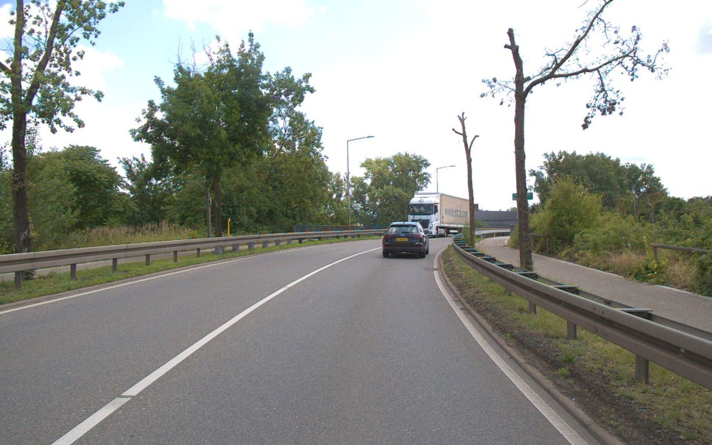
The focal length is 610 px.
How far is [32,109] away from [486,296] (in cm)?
1016

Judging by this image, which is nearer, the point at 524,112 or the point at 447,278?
the point at 524,112

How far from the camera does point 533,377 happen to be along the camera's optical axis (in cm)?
613

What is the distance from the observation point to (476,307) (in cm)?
1065

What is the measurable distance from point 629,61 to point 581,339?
664cm

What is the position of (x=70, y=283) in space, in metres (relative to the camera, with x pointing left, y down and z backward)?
(6.01, 1.23, -12.92)

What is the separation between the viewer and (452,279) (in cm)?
1584

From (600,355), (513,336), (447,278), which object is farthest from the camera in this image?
(447,278)

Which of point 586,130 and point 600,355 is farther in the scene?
point 586,130

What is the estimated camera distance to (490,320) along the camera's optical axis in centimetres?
932

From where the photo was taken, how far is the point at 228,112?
2400 centimetres

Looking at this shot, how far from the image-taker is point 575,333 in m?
7.62

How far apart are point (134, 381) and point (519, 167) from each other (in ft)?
29.8

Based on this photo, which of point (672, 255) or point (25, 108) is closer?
point (25, 108)

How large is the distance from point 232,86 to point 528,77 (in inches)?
563

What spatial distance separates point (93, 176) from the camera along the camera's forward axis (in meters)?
30.4

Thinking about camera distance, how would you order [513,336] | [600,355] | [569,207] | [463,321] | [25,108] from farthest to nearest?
[569,207], [25,108], [463,321], [513,336], [600,355]

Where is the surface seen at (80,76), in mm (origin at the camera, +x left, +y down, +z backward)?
(6129, -3110, -13663)

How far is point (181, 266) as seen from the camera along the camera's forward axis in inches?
719

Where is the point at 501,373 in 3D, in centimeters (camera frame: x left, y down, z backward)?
(-153, 151, -641)

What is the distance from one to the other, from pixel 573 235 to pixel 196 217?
75.4 feet

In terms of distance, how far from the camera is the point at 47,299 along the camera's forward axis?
1104 centimetres

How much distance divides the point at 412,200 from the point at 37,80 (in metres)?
46.2
